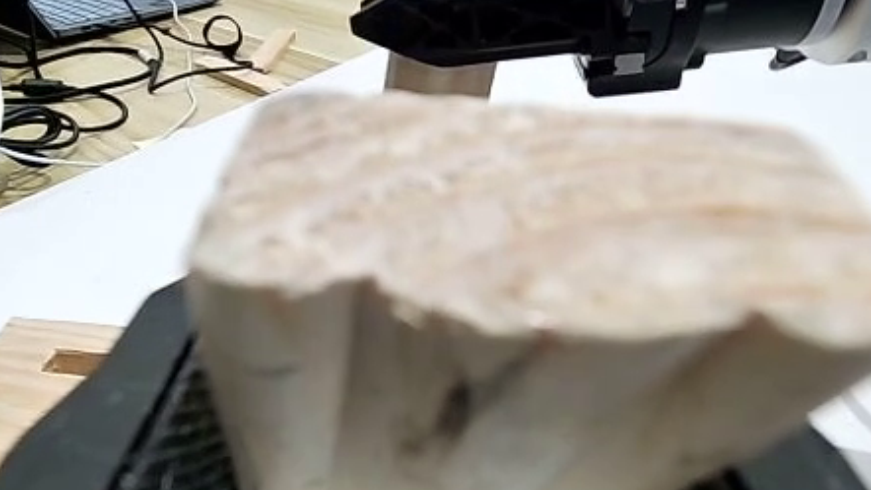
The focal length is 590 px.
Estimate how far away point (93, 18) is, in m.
0.712
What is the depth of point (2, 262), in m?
0.360
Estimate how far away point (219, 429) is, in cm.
6.6
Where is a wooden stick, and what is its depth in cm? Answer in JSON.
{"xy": [578, 368], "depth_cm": 4.8}
